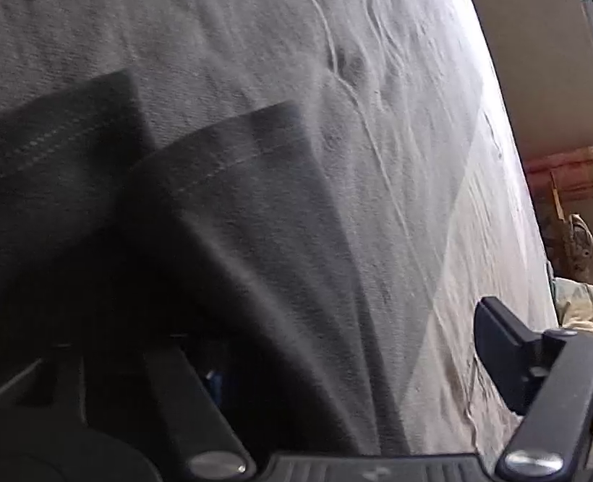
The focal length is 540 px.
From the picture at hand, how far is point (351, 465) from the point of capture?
0.212 feet

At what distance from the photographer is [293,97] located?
0.797ft

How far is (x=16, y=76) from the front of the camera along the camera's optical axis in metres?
0.118

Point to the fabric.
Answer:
(252, 242)

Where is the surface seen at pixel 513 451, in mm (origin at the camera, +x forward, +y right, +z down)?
(63, 27, 29)

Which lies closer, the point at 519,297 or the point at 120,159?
the point at 120,159

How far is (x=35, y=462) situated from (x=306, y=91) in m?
0.222

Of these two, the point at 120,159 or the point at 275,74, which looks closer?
the point at 120,159

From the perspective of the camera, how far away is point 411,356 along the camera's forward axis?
310 mm

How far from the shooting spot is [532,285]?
99.4 cm

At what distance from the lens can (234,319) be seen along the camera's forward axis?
129 millimetres

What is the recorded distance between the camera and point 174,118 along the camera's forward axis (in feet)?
0.558

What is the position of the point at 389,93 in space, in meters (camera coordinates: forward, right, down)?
(0.379, 0.067, -0.107)

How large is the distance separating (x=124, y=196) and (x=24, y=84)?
4.0cm

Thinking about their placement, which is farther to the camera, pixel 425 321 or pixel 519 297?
pixel 519 297

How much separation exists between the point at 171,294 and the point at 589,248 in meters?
2.186

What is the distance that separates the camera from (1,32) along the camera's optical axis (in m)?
0.114

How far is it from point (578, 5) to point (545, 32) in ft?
0.709
